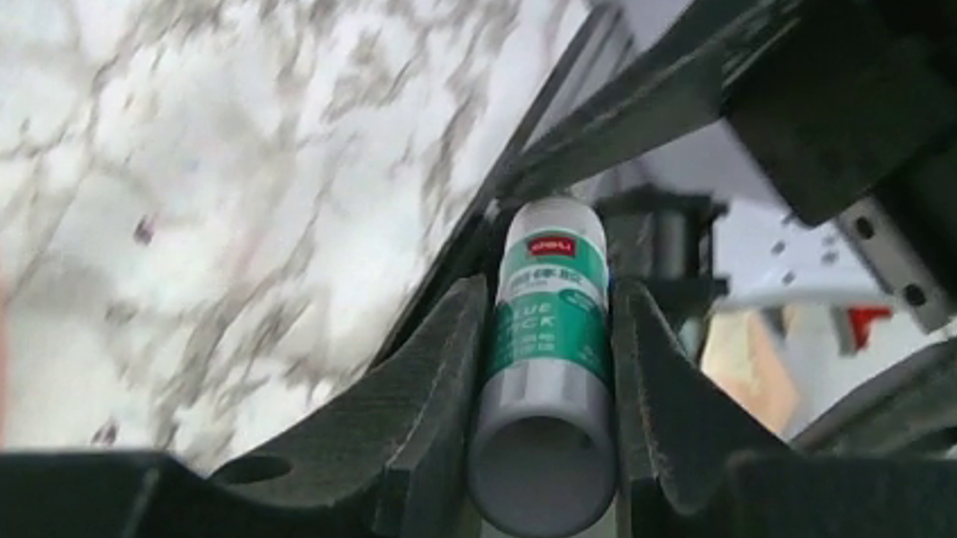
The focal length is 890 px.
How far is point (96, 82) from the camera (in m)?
0.34
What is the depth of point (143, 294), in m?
0.35
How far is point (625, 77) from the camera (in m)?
0.17
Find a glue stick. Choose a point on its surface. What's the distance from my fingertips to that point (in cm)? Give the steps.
Where the fingertips would meet: pixel (553, 302), depth ≈ 14.9 cm
Glue stick: pixel (548, 258), depth ≈ 14.7 cm
Forward = object depth − fingertip depth = 14.7 − 14.9 = -0.2 cm
Right of the fingertips ≈ -0.1 cm
Down from the fingertips ≈ -0.7 cm
Straight-line distance = √(forward² + right² + down²) = √((-0.2)² + (-0.1)² + (-0.7)²) = 0.7 cm
